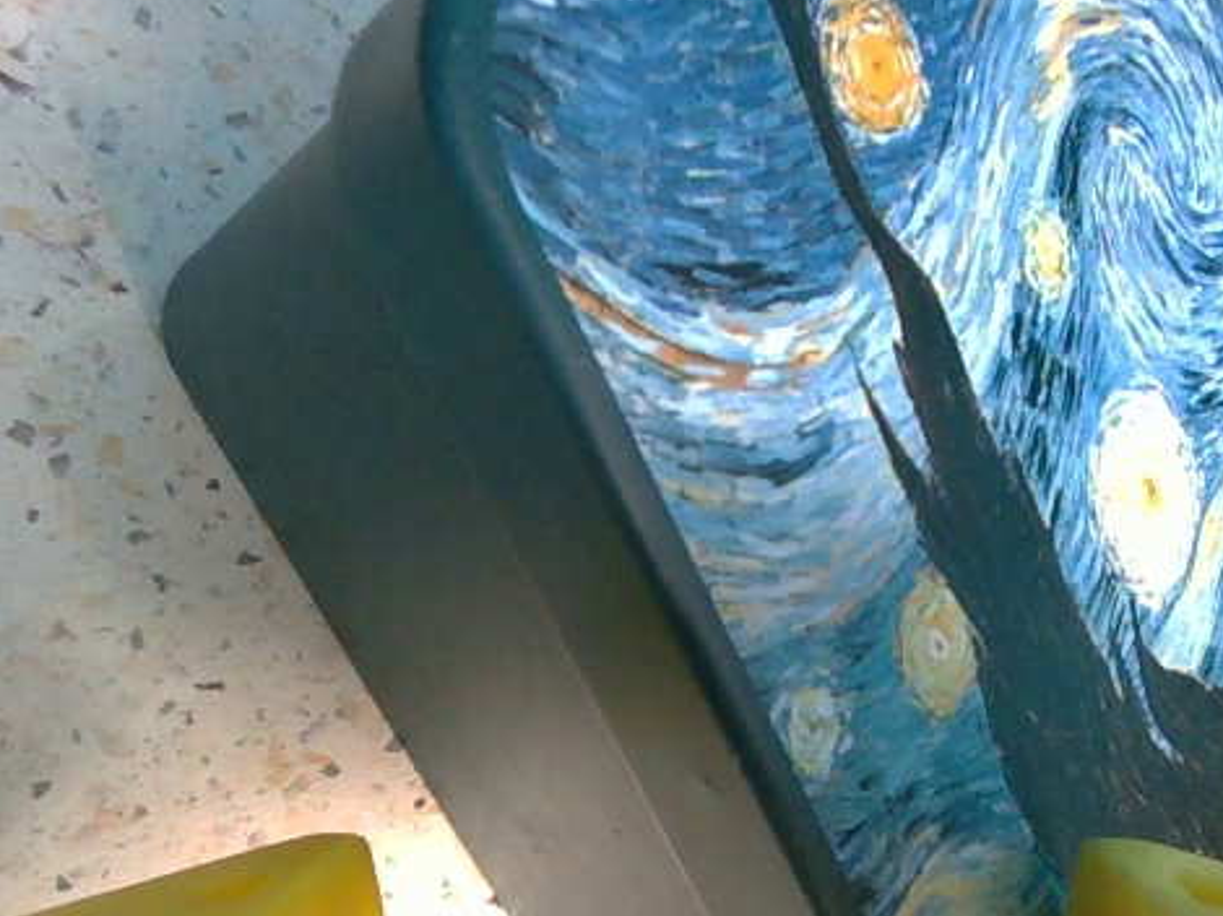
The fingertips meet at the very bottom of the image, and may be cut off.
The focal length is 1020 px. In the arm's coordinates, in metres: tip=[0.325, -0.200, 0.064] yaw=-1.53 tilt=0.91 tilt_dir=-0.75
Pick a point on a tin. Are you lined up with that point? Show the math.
Tin: at (1044, 417)
Where the gripper would land if lowered straight down: (718, 891)
Gap right in the picture ~ 0.022 m
Gap up in the picture ~ 0.044 m
Picture right, in the arm's axes = (cos(yaw), sin(yaw)) = (cos(-1.53), sin(-1.53)) = (0.041, -0.999)
Picture up, in the arm's axes = (-sin(yaw), cos(yaw)) = (0.999, 0.041)
Move = gap right * picture right + gap up * picture up = 0.022 * (0.041, -0.999) + 0.044 * (0.999, 0.041) = (0.045, -0.020) m
Target = tip + move = (0.325, -0.200) + (0.045, -0.020) = (0.370, -0.220) m
Distance to move = sqrt(0.045**2 + (-0.020)**2) = 0.049 m
Lined up (within 0.02 m)? 0.049 >= 0.02, so no
